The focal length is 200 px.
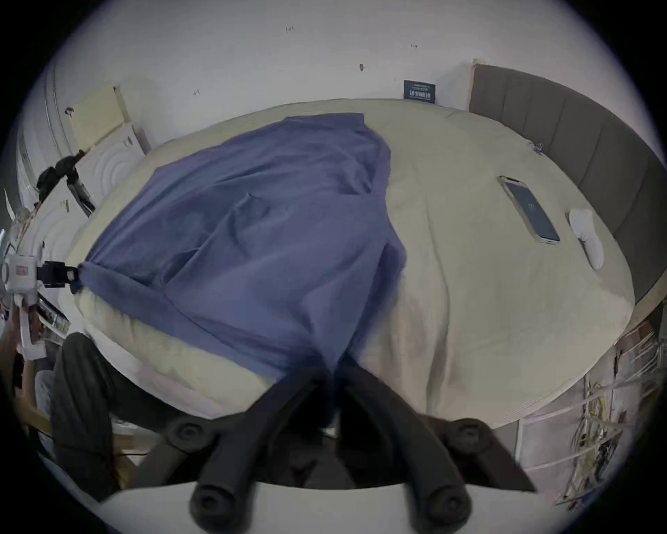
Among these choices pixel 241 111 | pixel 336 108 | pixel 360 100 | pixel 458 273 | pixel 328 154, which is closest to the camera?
pixel 458 273

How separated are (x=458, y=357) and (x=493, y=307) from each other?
0.059m

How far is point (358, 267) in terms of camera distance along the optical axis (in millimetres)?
155

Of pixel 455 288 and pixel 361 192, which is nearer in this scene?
pixel 455 288

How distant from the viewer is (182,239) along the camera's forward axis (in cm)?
20.9

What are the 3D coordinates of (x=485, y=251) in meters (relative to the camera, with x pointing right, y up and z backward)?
(0.155, 0.016, -0.164)

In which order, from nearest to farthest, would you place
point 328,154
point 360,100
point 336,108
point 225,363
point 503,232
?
point 225,363, point 503,232, point 328,154, point 336,108, point 360,100

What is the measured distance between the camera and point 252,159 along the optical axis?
28.9 cm

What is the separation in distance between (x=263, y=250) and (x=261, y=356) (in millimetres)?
95

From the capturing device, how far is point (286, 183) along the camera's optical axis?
238 millimetres

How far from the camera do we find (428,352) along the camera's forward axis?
0.121 metres

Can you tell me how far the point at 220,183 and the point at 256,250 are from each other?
172 mm

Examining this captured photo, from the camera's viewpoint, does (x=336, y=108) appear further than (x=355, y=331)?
Yes

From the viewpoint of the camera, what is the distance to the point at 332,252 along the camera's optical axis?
0.550 ft

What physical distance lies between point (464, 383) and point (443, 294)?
0.072 m

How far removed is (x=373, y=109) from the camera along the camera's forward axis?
0.528 metres

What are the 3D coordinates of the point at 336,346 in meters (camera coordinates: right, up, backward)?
(0.002, -0.052, -0.125)

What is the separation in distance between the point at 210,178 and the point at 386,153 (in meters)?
0.300

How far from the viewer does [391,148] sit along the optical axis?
0.967 feet

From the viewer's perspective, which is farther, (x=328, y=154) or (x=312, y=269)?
(x=328, y=154)

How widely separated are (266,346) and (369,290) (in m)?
0.087

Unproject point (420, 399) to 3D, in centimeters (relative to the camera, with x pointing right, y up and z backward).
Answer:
(5.8, -8.8, -10.6)
